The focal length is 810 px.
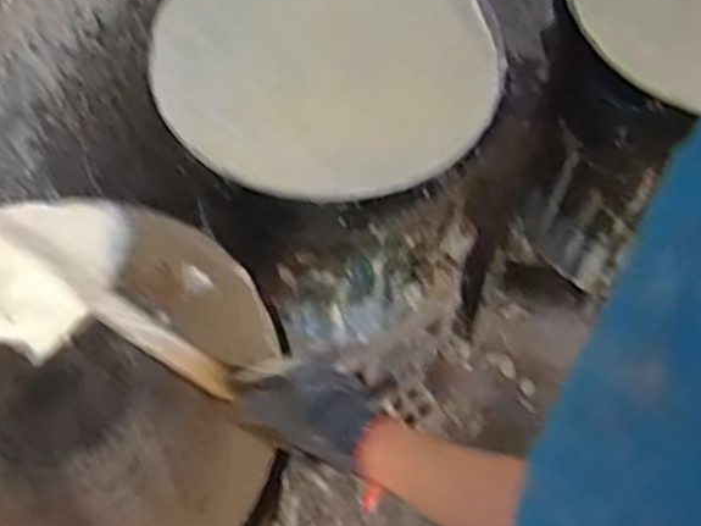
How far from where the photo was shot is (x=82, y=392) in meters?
0.68

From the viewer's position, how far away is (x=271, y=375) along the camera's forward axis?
0.65 metres

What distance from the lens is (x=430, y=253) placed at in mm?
1013

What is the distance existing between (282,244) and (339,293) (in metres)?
0.12

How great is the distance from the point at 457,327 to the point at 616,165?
0.69 meters

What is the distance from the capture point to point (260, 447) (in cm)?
66.3

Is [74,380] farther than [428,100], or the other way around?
[428,100]

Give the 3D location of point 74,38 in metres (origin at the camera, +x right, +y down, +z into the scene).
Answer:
(-0.368, -0.299, 1.061)

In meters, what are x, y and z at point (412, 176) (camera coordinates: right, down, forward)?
(0.062, -0.087, 0.813)

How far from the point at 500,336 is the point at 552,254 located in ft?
1.25

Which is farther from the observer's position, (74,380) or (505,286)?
(505,286)

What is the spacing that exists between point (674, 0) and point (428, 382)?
34.52 inches

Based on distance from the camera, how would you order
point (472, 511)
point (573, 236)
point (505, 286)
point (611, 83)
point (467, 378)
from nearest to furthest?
1. point (472, 511)
2. point (611, 83)
3. point (573, 236)
4. point (505, 286)
5. point (467, 378)

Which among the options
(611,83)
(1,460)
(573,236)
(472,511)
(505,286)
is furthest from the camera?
(505,286)

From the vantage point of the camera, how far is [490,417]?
159.2 cm

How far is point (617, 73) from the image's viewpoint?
0.90 m

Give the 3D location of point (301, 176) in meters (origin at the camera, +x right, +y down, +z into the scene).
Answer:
(-0.049, -0.086, 0.805)

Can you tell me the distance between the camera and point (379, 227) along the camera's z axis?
906 mm

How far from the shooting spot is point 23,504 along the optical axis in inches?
25.03

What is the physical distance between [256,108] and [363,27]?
17.1 cm

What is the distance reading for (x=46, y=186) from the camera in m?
1.17

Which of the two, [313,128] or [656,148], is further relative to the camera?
[656,148]

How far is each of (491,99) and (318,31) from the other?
0.21m
